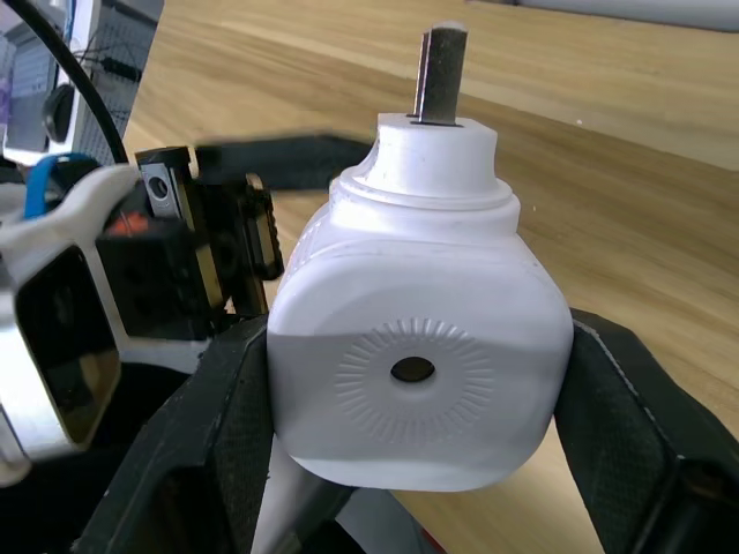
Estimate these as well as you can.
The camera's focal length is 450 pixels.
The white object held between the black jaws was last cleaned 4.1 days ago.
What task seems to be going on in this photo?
Gripping a white plastic device

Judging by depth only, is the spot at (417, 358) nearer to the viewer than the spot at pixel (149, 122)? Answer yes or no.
Yes

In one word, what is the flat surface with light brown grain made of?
Wood

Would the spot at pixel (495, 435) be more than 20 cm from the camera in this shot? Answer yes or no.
No

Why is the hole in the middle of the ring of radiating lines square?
The hole isn't square; it is round.

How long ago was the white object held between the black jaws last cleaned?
It was last cleaned 4.1 days ago.

